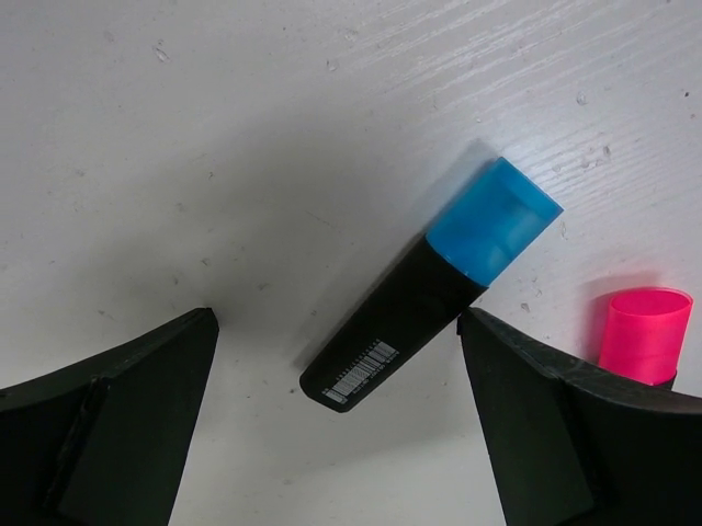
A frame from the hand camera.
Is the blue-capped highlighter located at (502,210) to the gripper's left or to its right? right
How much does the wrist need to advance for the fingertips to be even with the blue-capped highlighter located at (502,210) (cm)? 0.8
